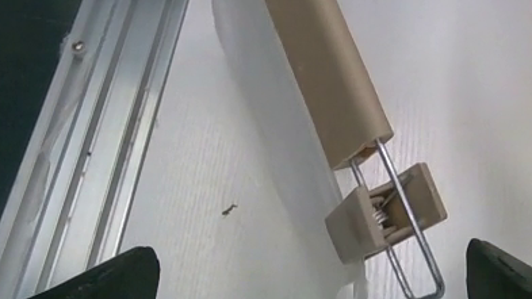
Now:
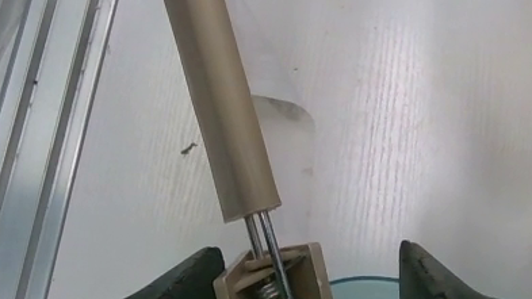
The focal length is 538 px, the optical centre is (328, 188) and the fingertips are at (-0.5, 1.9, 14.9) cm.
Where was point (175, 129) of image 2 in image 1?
[216, 191]
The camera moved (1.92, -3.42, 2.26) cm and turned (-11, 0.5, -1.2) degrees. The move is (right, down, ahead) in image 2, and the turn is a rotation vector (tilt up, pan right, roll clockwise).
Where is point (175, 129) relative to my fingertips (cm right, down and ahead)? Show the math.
In image 1: (216, 191)
Lens distortion: small
Corrected for the turn = (216, 191) rotated by (11, -0.5, 1.2) degrees = (210, 84)
Disparity in y = 84 - 129 = -45 px
Pixels from centre = 84 - 188 = -104 px
Depth = (focal length × move down - pixels from centre × move ahead) / disparity = (538 × (-3.42) - (-104) × 2.26) / (-45) = (-1839.96 - (-235.04)) / (-45) = -1604.92 / (-45) = 35.7 cm
Right of the camera = (x - centre x) × depth / focal length = (175 - 328) × 35.7 / 538 = -10.2 cm
Down from the camera = (y - centre y) × depth / focal length = (129 - 188) × 35.7 / 538 = -3.9 cm
From the fingertips = (right, down, depth) - fingertips = (-10.2, -3.9, 35.7) - (-0.5, 1.9, 14.9) = (-9.7, -5.8, 20.8) cm
If I closed now, would that point be between the fingertips? no
